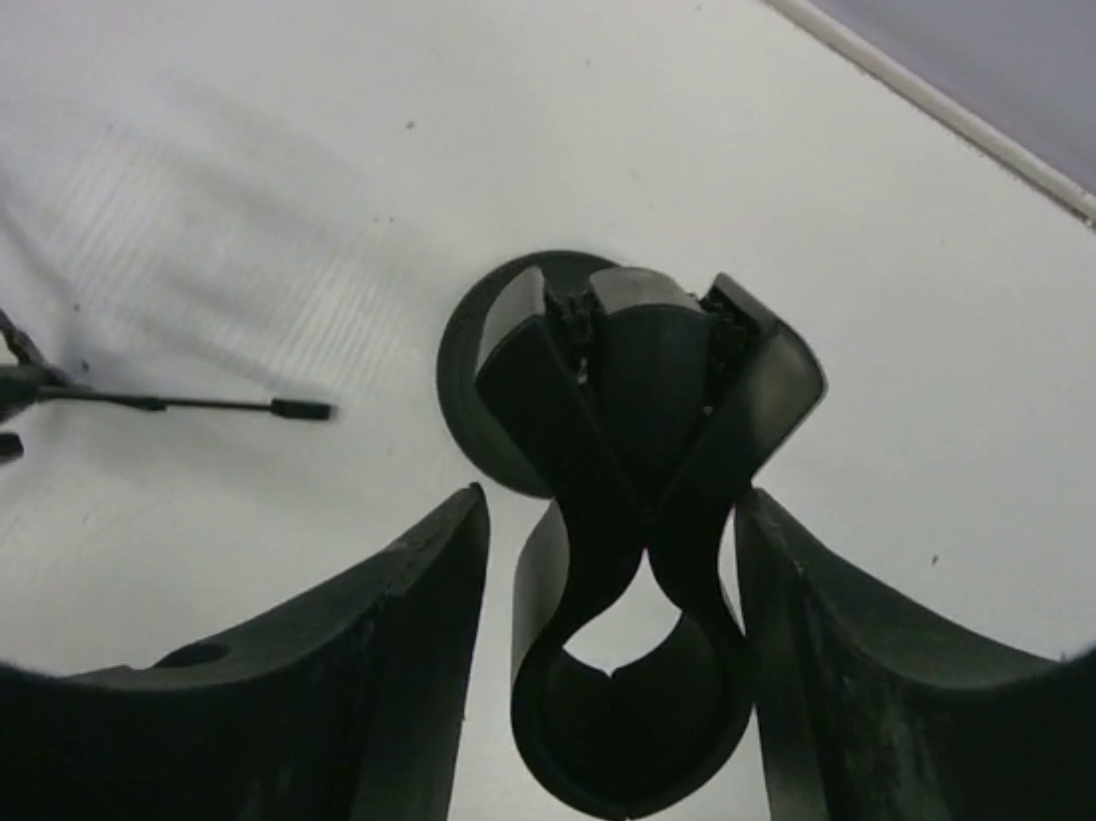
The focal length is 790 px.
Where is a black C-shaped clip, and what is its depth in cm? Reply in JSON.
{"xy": [644, 395], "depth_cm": 12.9}
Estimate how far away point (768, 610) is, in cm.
10.2
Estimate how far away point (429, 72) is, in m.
0.346
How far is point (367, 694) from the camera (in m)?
0.079
